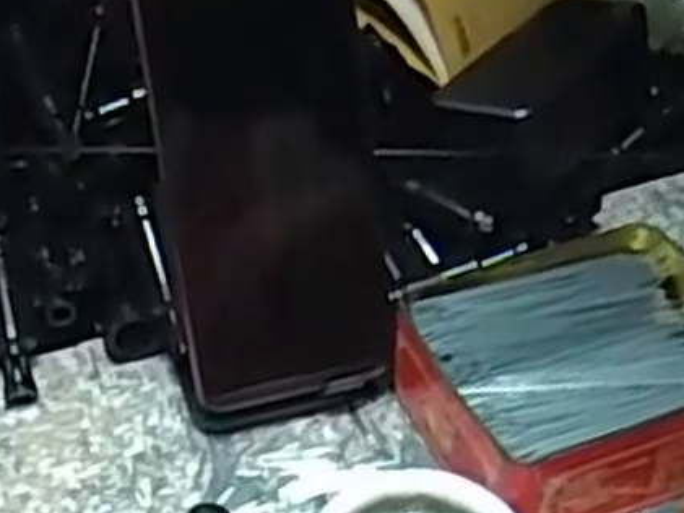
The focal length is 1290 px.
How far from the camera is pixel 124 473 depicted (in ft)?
1.59

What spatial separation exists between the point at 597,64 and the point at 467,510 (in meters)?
0.27

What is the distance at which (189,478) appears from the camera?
1.585 feet

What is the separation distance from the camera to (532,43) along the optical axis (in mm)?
642

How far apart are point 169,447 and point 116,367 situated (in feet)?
0.17

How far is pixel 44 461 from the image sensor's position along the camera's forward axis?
488 millimetres

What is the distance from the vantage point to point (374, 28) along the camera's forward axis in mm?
590

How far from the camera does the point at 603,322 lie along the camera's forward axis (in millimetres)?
506

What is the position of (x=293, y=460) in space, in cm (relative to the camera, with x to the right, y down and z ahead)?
(-1.9, 7.8, 49.0)

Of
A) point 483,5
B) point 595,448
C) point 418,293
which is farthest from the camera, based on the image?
point 483,5

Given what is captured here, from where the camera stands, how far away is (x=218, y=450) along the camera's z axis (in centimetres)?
49.4

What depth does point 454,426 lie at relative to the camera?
0.46 metres

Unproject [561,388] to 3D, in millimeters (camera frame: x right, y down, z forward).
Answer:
(82, 49, 477)

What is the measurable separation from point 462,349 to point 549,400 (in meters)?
0.04

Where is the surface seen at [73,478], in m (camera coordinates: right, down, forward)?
(-0.101, 0.083, 0.483)

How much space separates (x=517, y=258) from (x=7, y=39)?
235 mm

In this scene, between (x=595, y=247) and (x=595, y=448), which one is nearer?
(x=595, y=448)

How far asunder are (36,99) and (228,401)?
158 mm

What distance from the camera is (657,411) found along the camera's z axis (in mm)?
470

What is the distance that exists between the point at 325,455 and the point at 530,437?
0.08 m

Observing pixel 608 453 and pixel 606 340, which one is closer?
pixel 608 453

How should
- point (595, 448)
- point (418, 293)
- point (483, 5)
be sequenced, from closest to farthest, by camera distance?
point (595, 448), point (418, 293), point (483, 5)
